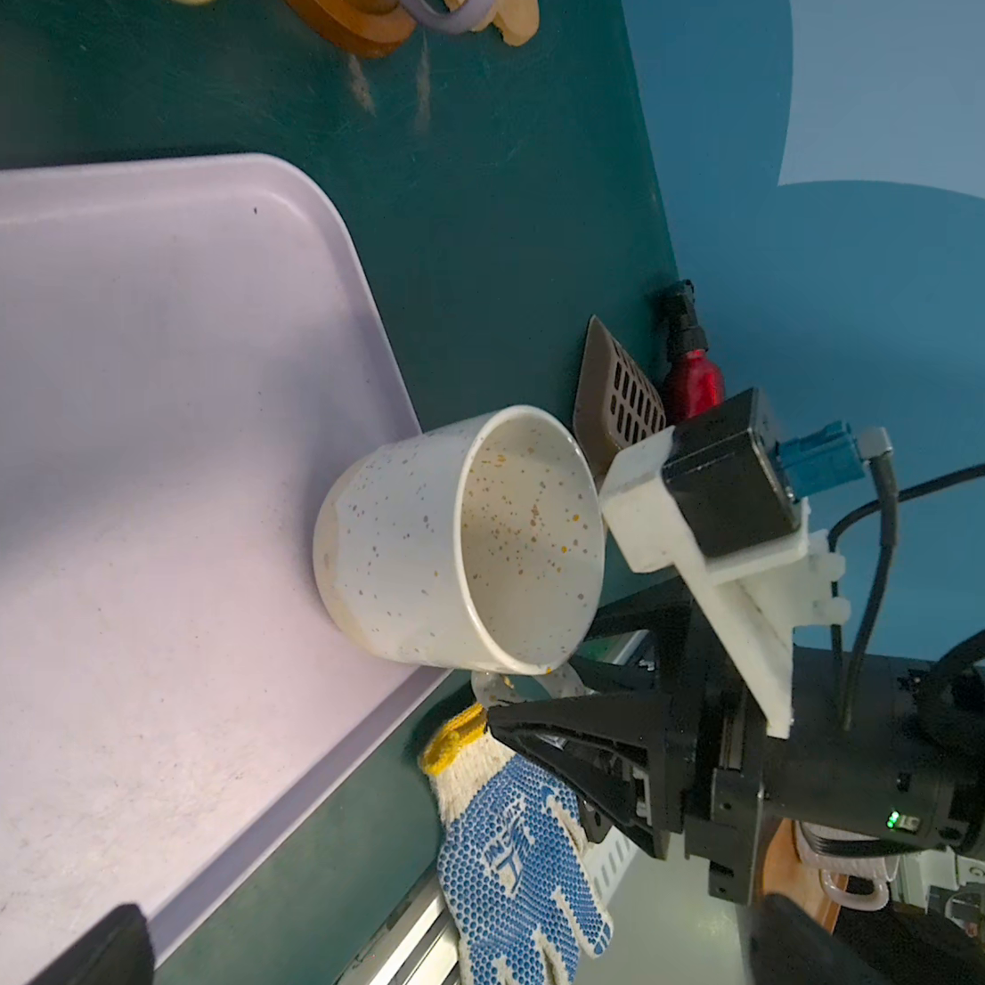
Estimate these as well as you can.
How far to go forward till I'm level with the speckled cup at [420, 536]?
Only counting the approach direction, the speckled cup at [420, 536] is forward of the fingertip plane by 12.2 cm.
